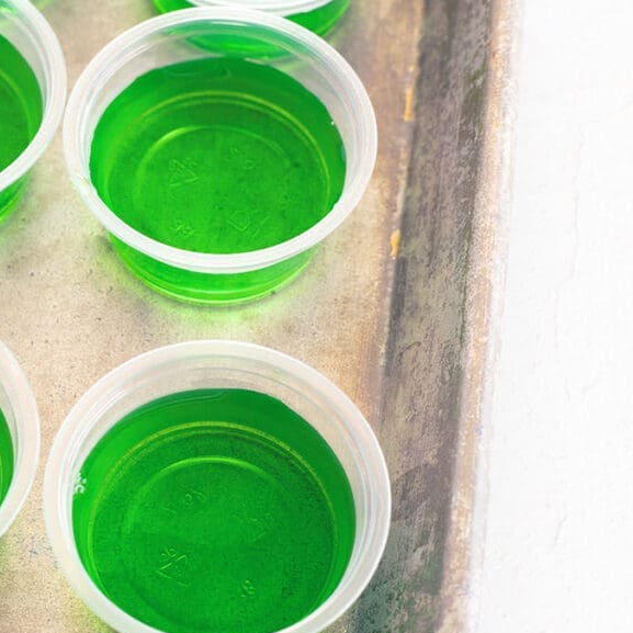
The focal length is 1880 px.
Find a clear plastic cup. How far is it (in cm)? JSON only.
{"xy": [193, 377], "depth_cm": 34.5}
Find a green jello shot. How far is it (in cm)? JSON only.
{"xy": [216, 502], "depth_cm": 34.1}
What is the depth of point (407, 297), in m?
0.347
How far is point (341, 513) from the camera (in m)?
0.337
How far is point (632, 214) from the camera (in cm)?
39.0
